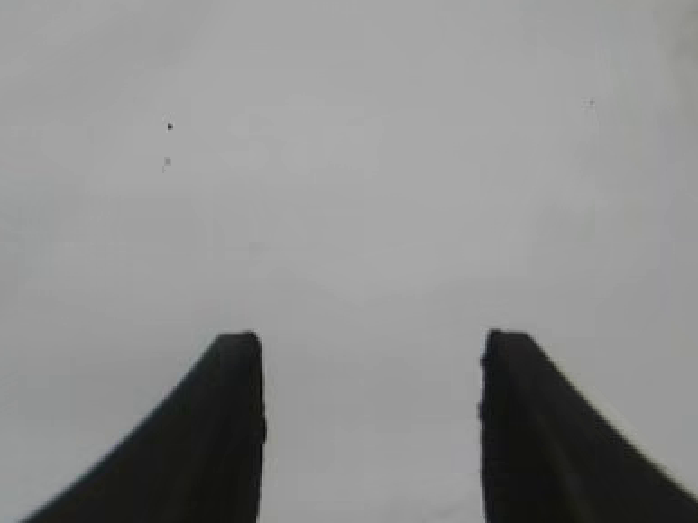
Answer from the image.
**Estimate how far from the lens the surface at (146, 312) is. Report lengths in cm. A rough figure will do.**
Close to 36 cm.

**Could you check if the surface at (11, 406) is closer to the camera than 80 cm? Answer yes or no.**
yes

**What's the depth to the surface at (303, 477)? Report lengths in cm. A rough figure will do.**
I'd say 33 cm.

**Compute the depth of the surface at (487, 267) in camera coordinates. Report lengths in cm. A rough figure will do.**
Looks like 37 cm.

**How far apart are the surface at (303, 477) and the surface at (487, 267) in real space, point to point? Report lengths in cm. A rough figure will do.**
Around 11 cm, point to point.

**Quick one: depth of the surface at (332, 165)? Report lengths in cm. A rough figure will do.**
Roughly 40 cm from the viewpoint.

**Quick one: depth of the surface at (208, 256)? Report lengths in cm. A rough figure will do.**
It's roughly 37 cm from the lens.

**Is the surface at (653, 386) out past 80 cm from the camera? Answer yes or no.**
no

